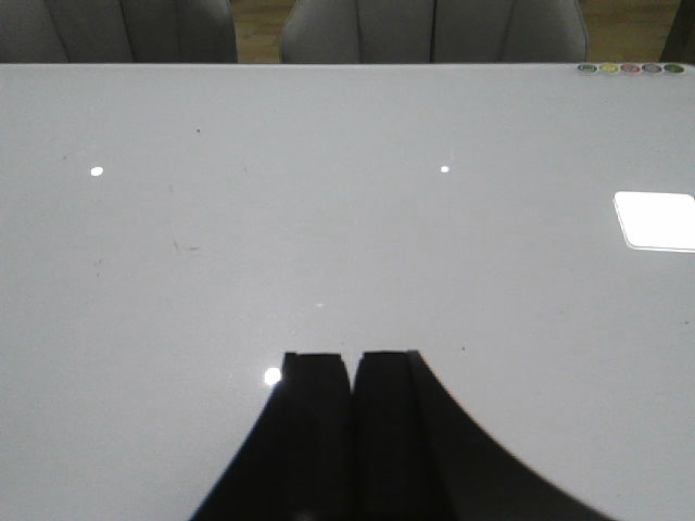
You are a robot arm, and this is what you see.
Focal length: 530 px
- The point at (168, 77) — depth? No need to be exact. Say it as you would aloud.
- seventy-eight centimetres
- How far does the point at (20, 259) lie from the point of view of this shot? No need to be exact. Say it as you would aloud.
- fifty-three centimetres
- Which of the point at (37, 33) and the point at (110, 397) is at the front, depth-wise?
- the point at (110, 397)
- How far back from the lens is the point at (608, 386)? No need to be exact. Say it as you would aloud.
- forty-one centimetres
